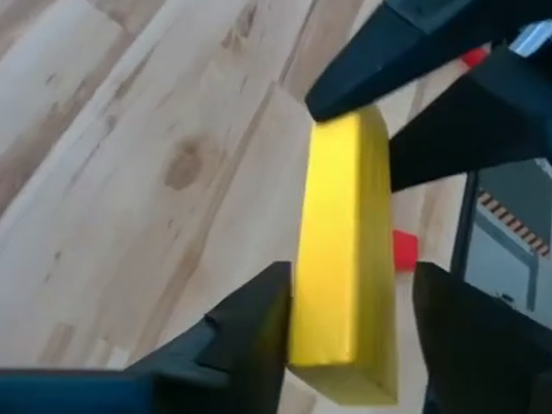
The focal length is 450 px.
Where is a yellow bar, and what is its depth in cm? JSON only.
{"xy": [341, 333], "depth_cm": 8.5}
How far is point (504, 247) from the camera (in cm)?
210.8
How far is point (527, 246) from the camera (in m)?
2.24
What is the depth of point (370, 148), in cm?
12.6
